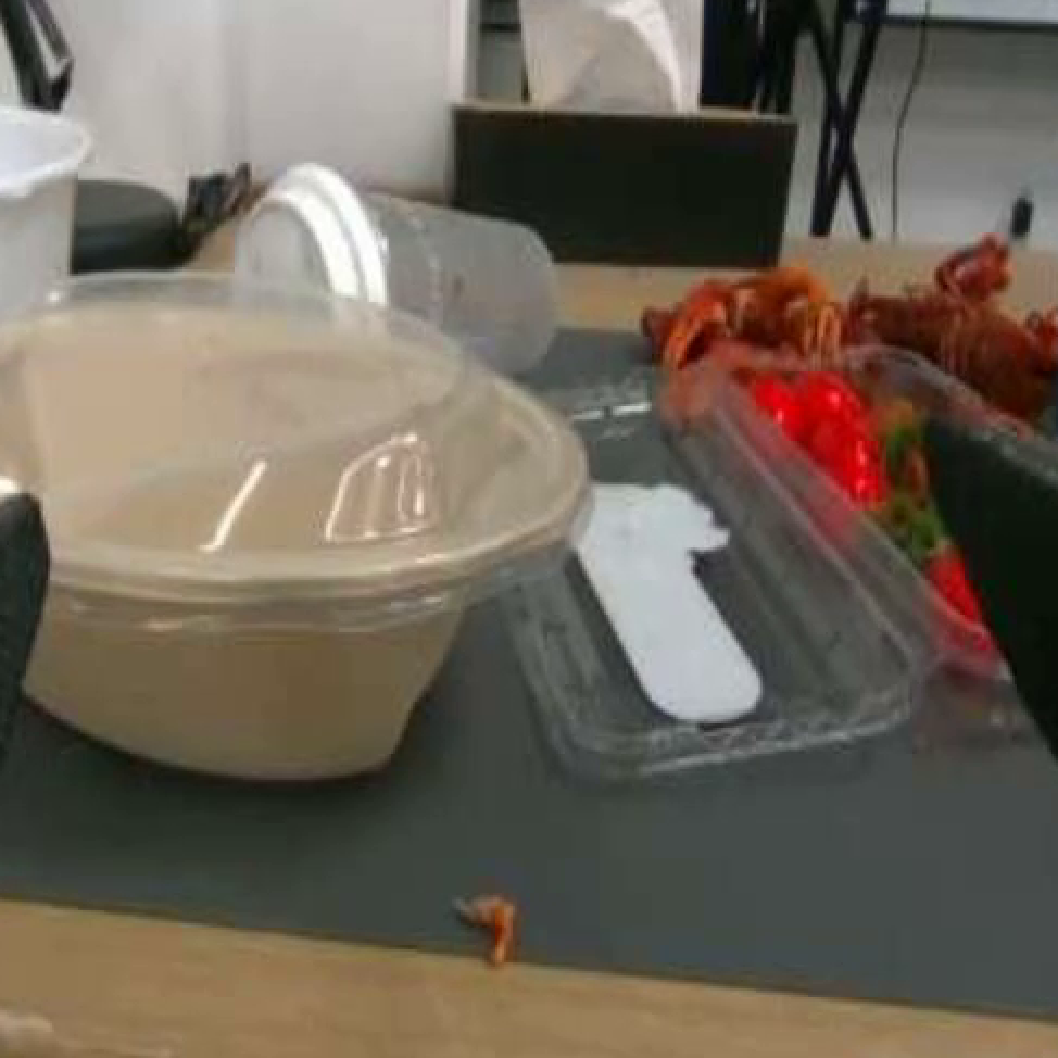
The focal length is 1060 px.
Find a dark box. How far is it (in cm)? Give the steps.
Pixel: (620, 185)
Endpoints: (455, 180), (788, 190)
Size in pixels = √((788 − 455)² + (190 − 180)²) = 333 px
Actual size ≈ 22.0 cm
Depth = focal length × actual size ÷ size in pixels = 1060 × 22.0 ÷ 333 = 70.0 cm
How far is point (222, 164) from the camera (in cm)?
84.1
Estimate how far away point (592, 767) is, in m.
0.276
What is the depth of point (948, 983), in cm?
22.4
